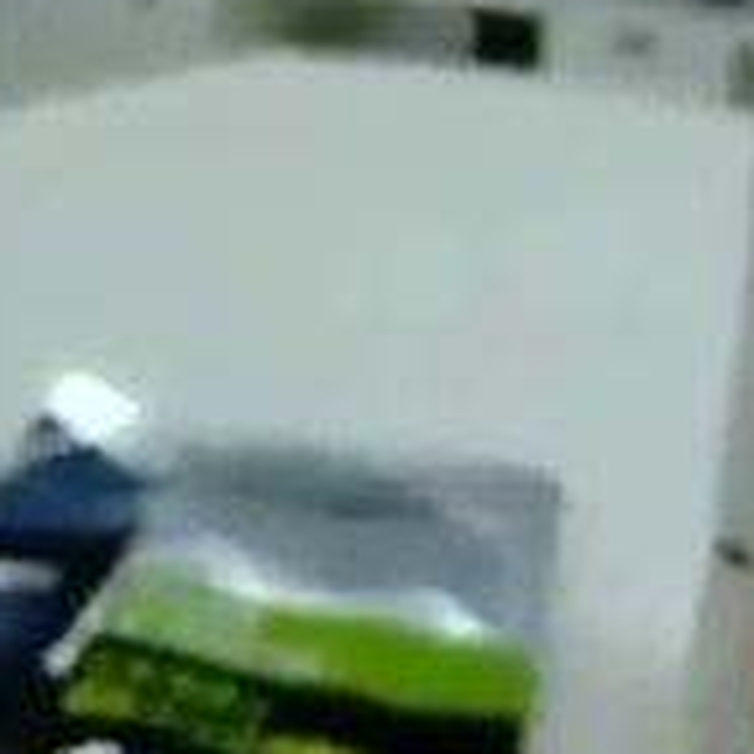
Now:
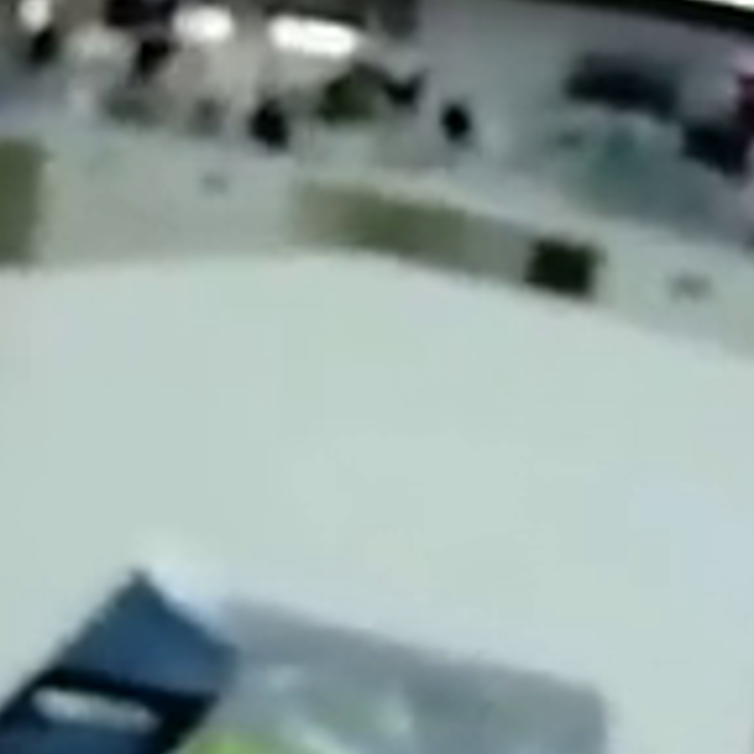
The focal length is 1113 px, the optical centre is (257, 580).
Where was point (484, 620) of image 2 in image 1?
[433, 410]
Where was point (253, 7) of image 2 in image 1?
out of view
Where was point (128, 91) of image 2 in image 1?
out of view
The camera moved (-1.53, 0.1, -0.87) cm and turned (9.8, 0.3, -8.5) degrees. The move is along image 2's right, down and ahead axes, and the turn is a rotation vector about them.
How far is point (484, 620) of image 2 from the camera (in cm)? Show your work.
Same point in image 1: (433, 410)
Lens distortion: small
Corrected for the turn = (433, 410) rotated by (-9.8, -0.3, 8.5) degrees = (434, 628)
Disparity in x = 434 − 484 = -50 px
Pixels from centre = 434 − 257 = 177 px
Depth = (focal length × move right − pixels from centre × move ahead) / disparity = (1113 × (-1.53) − 177 × (-0.87)) / (-50) = (-1702.89 − (-153.99)) / (-50) = -1548.9 / (-50) = 31.0 cm
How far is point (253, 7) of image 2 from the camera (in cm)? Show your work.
Same point in image 1: out of view, so can't triangulate
Depth ≈ 469.8 cm
